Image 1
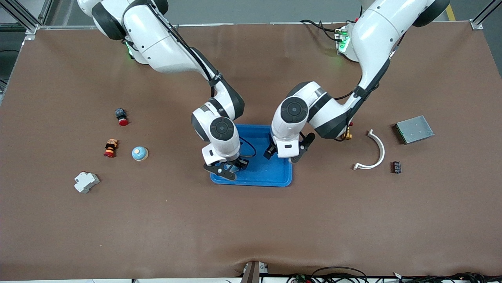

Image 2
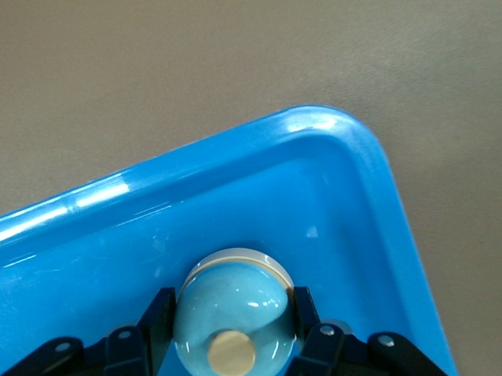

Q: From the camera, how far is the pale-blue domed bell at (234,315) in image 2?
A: 129 millimetres
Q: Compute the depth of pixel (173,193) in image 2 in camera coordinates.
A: 161 millimetres
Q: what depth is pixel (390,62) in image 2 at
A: 167 millimetres
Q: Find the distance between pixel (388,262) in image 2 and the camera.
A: 144 millimetres
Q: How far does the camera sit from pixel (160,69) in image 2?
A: 170 millimetres
